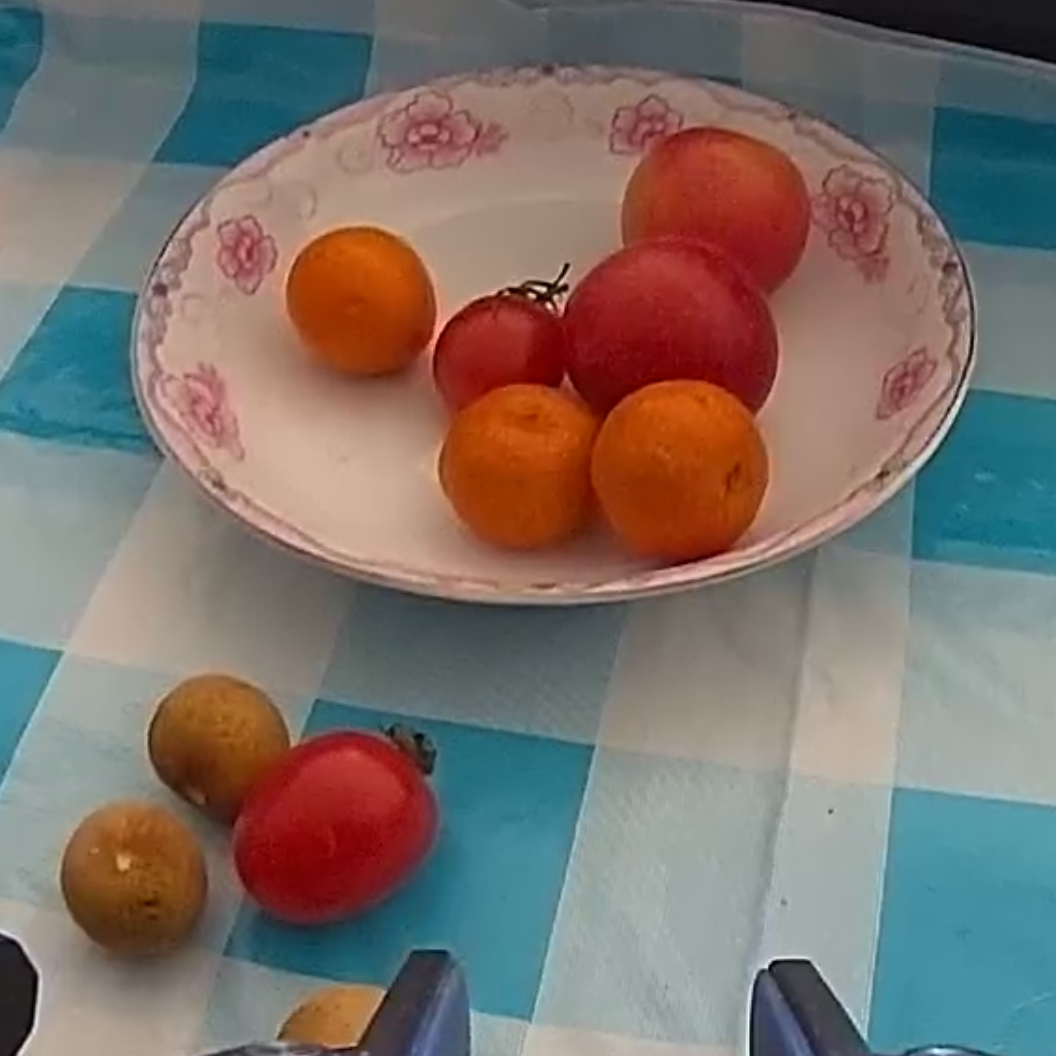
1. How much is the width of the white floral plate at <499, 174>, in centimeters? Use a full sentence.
The width across the white floral plate at <499, 174> works out to 18.1 centimeters.
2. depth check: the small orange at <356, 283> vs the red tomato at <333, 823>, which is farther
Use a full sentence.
When the small orange at <356, 283> and the red tomato at <333, 823> are compared by camera distance, the farther is the small orange.
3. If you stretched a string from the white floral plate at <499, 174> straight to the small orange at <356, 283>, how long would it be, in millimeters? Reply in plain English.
Straight-line distance, the white floral plate at <499, 174> to the small orange at <356, 283>: 76 millimeters.
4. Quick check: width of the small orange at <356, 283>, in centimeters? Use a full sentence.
A grasp on the small orange at <356, 283> requires a jaw opening of about 3.3 centimeters.
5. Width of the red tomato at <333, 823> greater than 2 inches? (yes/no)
no
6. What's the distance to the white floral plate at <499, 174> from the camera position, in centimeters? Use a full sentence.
From where the picture was taken, the white floral plate at <499, 174> is about 35.2 centimeters away.
